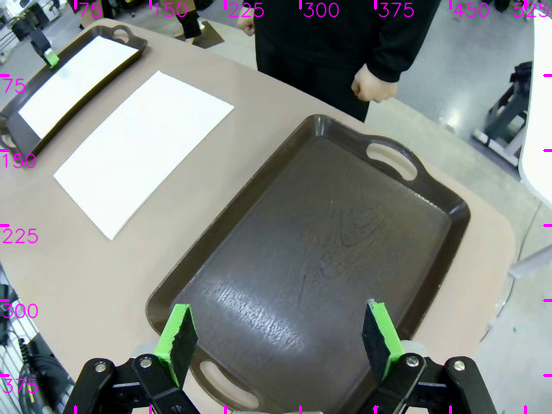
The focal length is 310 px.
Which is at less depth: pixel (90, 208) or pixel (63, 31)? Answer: pixel (90, 208)
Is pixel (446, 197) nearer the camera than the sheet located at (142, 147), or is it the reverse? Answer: pixel (446, 197)
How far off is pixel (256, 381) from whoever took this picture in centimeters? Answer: 33.2 cm
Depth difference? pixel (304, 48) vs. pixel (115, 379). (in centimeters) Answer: 53.3 cm
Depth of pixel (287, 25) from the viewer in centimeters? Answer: 57.9 cm
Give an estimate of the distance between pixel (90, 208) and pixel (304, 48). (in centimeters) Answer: 53.6 cm
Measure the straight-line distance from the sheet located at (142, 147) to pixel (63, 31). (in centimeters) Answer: 366.4 cm
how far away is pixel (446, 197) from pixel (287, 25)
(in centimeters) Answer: 47.4 cm
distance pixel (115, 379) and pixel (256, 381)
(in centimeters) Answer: 29.1 cm
